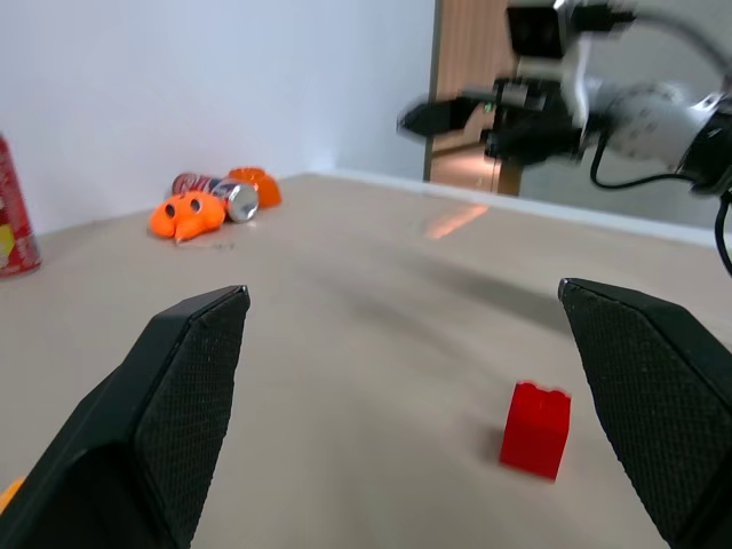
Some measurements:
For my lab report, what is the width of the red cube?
About 3.0 centimeters
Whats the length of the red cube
About 4.6 centimeters
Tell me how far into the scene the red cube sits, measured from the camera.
About 23.1 centimeters
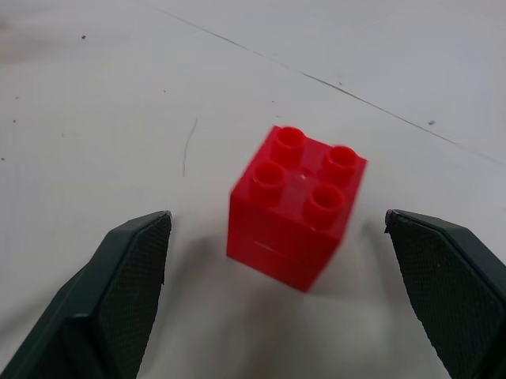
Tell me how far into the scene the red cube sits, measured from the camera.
About 7.9 centimeters
